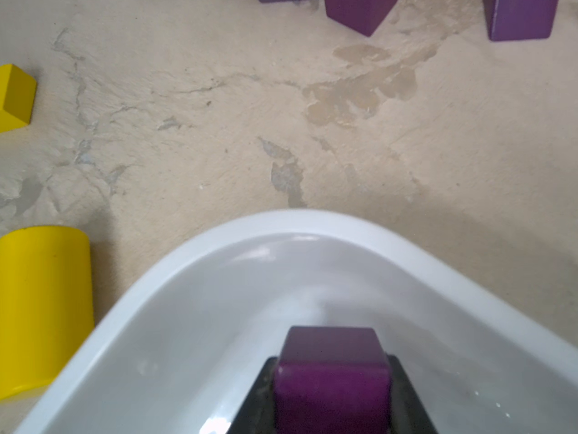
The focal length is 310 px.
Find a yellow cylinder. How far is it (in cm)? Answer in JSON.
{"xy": [42, 289], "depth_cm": 11.7}
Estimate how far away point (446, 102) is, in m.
0.15
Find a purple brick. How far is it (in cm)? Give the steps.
Location: (333, 375)
Endpoints: (275, 403), (389, 406)
Size in the image = sqrt((389 - 275)^2 + (406 - 403)^2) = 114 px
Real size ≈ 2.9 cm
Distance from the camera = focal length * real size / size in the image = 310 * 2.9 / 114 = 7.9 cm
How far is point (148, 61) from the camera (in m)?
0.18
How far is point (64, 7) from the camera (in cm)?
20.4
